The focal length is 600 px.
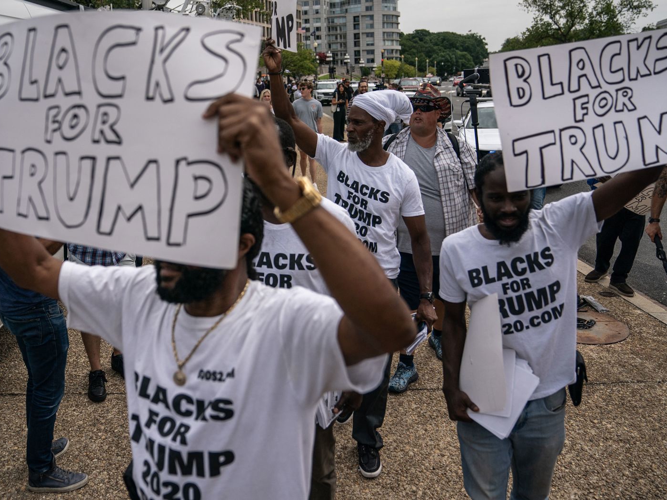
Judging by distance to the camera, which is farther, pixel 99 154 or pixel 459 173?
pixel 459 173

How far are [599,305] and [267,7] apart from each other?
178 feet

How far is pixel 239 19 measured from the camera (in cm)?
3269

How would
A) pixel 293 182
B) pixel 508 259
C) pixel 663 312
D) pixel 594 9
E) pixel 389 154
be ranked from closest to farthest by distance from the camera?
pixel 293 182, pixel 508 259, pixel 389 154, pixel 663 312, pixel 594 9

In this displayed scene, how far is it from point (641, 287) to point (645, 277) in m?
0.40

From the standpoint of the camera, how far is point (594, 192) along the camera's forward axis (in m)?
2.35

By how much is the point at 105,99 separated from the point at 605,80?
5.63ft

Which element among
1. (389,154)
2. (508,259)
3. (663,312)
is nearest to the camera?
(508,259)

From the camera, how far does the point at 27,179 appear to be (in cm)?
151

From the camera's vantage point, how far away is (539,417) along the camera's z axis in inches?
94.3

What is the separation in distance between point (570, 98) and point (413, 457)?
237 centimetres

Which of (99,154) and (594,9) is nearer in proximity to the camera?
(99,154)

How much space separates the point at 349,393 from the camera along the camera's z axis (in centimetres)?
268

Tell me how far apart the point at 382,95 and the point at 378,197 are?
0.80m

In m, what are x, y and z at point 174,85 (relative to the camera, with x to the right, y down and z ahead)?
(-0.35, -0.37, 1.33)

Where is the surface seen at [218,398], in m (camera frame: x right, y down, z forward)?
(-0.30, 0.38, 1.52)

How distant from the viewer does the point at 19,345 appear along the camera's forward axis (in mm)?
3205

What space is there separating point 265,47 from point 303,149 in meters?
0.74

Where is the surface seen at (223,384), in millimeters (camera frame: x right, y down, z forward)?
(-282, 345, 1528)

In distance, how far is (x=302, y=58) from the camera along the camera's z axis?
198ft

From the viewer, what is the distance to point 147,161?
1.35 meters

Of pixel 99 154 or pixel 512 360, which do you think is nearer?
pixel 99 154

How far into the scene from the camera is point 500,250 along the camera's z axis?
2353 millimetres
